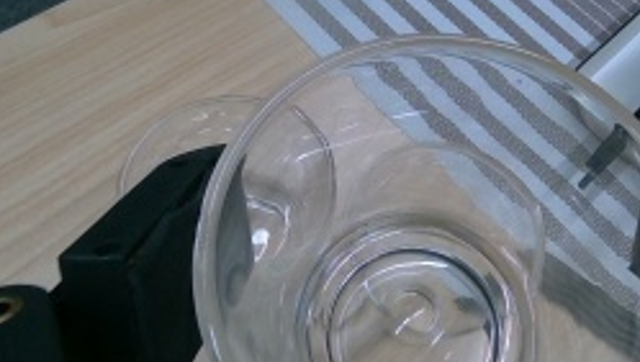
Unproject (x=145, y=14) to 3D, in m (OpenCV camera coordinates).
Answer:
(-0.100, -0.097, 0.332)

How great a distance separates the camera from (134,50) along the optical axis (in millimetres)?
321

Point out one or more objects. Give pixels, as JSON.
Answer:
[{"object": "clear glass", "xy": [445, 250]}]

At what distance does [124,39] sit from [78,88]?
38mm

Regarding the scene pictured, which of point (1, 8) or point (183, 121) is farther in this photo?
point (1, 8)

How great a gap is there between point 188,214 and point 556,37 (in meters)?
0.318

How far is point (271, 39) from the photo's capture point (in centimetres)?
32.6

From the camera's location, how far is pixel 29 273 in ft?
0.885

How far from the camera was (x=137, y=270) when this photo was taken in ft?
0.227

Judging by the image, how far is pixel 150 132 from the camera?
0.985ft

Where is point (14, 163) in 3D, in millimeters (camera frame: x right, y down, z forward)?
(-149, -9, 292)

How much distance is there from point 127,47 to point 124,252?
279 mm

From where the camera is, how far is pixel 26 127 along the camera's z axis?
30.0cm

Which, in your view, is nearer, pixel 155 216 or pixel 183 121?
pixel 155 216

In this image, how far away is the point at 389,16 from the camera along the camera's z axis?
33.6 centimetres

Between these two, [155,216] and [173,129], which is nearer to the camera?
[155,216]

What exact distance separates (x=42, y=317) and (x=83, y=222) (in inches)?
8.99

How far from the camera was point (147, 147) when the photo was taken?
11.66 inches
